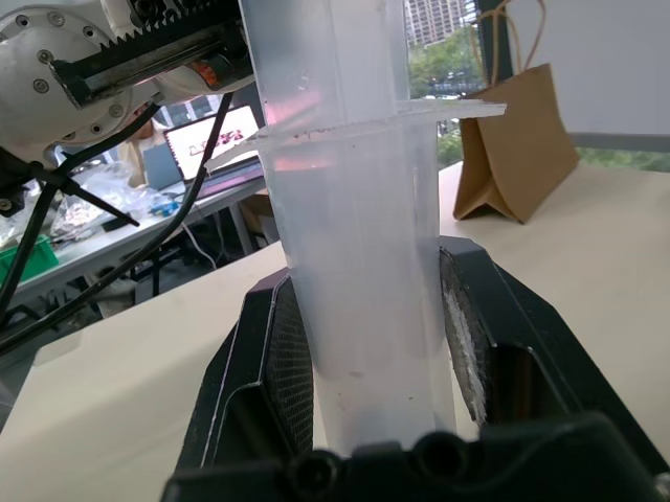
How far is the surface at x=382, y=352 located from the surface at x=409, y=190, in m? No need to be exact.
That's roughly 0.03 m.
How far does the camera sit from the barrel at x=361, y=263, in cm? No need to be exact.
That's 8 cm.
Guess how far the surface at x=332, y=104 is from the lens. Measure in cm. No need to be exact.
Roughly 8 cm from the viewpoint.
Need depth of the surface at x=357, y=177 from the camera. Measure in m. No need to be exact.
Somewhere near 0.08 m.
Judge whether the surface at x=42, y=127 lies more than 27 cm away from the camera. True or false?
false
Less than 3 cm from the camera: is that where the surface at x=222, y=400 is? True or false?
false
